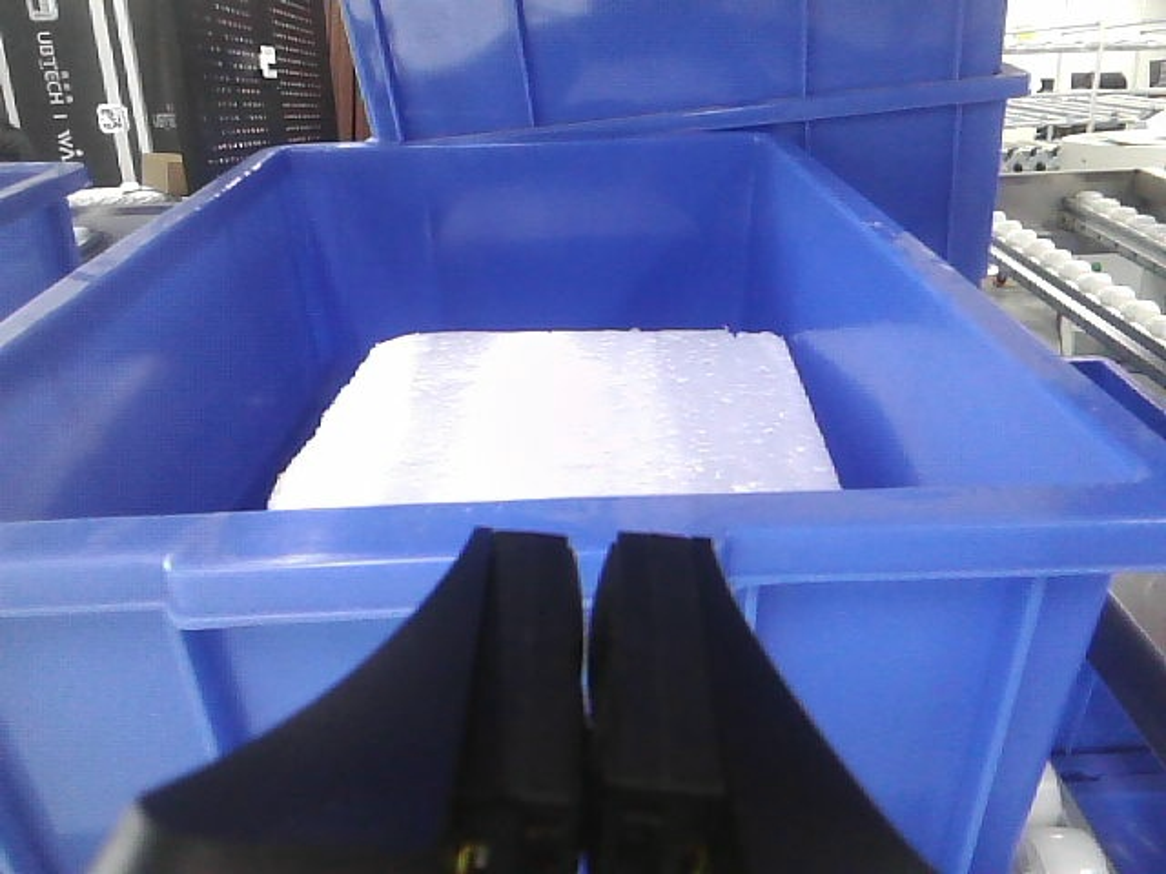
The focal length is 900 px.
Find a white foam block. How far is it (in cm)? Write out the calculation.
Pixel: (565, 417)
Edges: (320, 422), (810, 405)
Size in the image = sqrt((810 - 320)^2 + (422 - 405)^2) = 490 px
Real size: about 25.0 cm
Distance from the camera = focal length * real size / size in the image = 900 * 25.0 / 490 = 45.9 cm
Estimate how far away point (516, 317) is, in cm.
65.1
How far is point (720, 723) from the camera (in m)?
0.08
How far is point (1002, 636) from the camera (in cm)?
22.5
